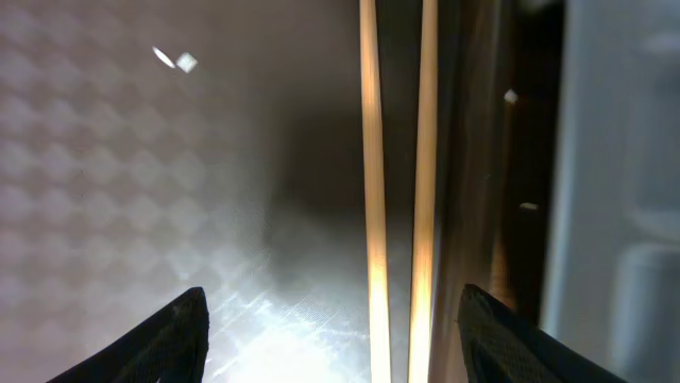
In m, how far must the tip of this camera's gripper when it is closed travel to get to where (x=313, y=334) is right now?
0.05

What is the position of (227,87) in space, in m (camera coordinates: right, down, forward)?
(-0.043, -0.040, 0.135)

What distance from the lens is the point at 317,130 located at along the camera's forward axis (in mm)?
134

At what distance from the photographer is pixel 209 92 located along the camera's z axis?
5.33 inches

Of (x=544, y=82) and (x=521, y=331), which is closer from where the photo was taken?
(x=521, y=331)

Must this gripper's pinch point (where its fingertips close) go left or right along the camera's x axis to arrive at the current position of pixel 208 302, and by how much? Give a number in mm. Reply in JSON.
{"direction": "left", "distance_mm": 51}

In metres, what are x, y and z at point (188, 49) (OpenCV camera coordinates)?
(-0.058, -0.055, 0.135)

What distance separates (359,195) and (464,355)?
6.5cm

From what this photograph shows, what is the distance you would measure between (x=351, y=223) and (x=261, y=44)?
7.8cm

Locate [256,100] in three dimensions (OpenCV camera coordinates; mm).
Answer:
(-31, -35, 135)

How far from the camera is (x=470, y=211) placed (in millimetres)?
129

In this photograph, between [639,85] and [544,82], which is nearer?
[639,85]

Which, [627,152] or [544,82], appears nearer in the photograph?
[627,152]

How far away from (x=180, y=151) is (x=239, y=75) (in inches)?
1.51

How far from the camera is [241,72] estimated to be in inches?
5.30

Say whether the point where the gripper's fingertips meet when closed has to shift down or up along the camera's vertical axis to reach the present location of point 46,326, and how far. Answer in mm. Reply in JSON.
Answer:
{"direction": "down", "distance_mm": 21}

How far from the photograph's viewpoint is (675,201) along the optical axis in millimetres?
79

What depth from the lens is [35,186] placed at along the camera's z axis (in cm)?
13.8

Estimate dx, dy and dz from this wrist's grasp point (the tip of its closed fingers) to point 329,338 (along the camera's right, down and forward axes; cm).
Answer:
(-0.3, 2.4, 4.2)

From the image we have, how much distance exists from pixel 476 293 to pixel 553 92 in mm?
79

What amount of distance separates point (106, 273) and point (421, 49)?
0.15 metres

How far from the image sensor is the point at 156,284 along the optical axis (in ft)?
0.45

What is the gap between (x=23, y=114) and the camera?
0.451 ft

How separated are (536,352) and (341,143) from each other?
3.63 inches

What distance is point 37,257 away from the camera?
13.9cm
